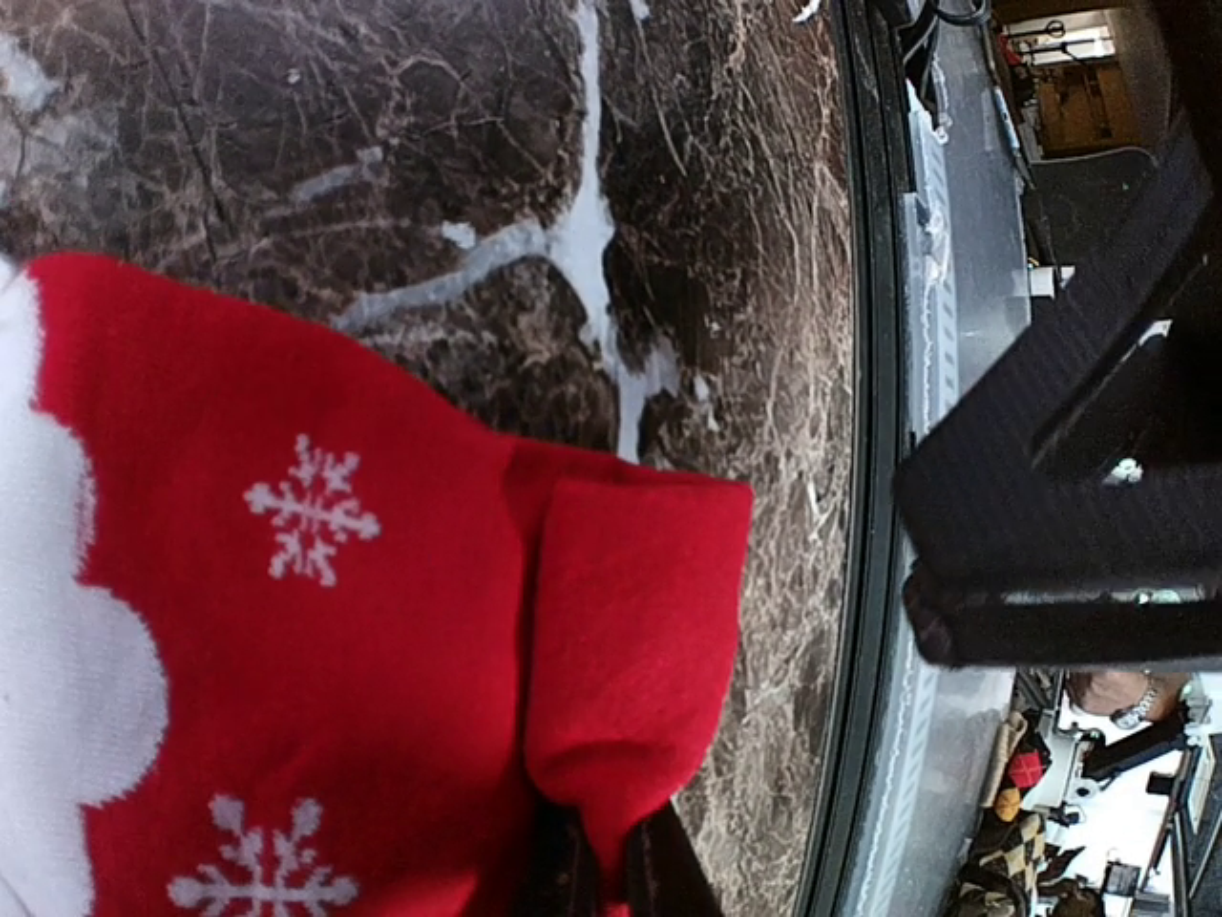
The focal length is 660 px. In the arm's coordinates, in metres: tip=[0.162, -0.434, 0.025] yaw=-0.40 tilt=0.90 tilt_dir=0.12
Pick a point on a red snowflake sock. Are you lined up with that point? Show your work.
Red snowflake sock: pixel (319, 619)
Going straight down, the gripper lands at: (607, 807)
Gap right in the picture ~ -0.041 m
Gap up in the picture ~ 0.039 m
Picture right, in the arm's axes = (cos(yaw), sin(yaw)) = (cos(-0.40), sin(-0.40)) = (0.921, -0.389)
Picture up, in the arm's axes = (-sin(yaw), cos(yaw)) = (0.389, 0.921)
Move = gap right * picture right + gap up * picture up = -0.041 * (0.921, -0.389) + 0.039 * (0.389, 0.921) = (-0.023, 0.052) m
Goal = tip + move = (0.162, -0.434) + (-0.023, 0.052) = (0.139, -0.382) m
Distance to move = sqrt((-0.023)**2 + 0.052**2) = 0.057 m
Lined up (within 0.02 m)? 0.057 >= 0.02, so no
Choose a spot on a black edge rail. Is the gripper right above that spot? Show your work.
Black edge rail: pixel (875, 104)
Going straight down, the gripper lands at: (607, 807)
Gap right in the picture ~ 0.161 m
Gap up in the picture ~ 0.186 m
Picture right, in the arm's axes = (cos(yaw), sin(yaw)) = (cos(-0.40), sin(-0.40)) = (0.921, -0.389)
Picture up, in the arm's axes = (-sin(yaw), cos(yaw)) = (0.389, 0.921)
Move = gap right * picture right + gap up * picture up = 0.161 * (0.921, -0.389) + 0.186 * (0.389, 0.921) = (0.221, 0.109) m
Goal = tip + move = (0.162, -0.434) + (0.221, 0.109) = (0.383, -0.325) m
Distance to move = sqrt(0.221**2 + 0.109**2) = 0.246 m
Lined up (within 0.02 m)? 0.246 >= 0.02, so no
